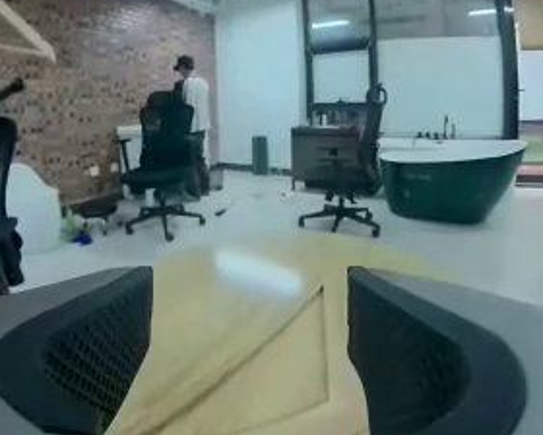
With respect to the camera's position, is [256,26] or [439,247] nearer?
[439,247]

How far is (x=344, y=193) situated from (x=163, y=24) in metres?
4.128

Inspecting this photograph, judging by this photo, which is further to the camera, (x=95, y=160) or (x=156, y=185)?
(x=95, y=160)

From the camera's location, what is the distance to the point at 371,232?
322.5cm

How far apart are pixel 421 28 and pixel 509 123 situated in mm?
2125

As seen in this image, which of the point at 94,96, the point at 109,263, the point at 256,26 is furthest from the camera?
the point at 256,26

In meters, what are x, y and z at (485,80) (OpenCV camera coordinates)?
(3.534, -1.948, 3.947)

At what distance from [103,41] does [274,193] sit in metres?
3.450

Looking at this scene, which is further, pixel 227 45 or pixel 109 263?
pixel 227 45

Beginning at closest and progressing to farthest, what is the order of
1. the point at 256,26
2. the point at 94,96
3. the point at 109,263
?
1. the point at 109,263
2. the point at 94,96
3. the point at 256,26

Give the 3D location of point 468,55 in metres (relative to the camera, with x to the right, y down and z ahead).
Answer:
(3.293, -2.381, 3.913)

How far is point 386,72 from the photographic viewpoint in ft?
14.973

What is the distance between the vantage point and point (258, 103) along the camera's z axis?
5532 millimetres

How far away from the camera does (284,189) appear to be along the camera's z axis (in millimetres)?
4926

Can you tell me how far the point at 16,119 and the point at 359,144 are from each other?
151.29 inches

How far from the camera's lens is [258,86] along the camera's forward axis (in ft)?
17.751

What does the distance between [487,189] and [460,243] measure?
659 mm

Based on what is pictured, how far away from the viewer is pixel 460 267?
245.5 centimetres

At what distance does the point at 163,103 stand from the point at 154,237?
1.570m

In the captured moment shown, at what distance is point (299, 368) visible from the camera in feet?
1.551

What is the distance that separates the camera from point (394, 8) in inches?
161.10

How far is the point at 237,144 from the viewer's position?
6.034 metres

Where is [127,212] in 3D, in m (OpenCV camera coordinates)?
(-1.891, 0.004, 3.727)
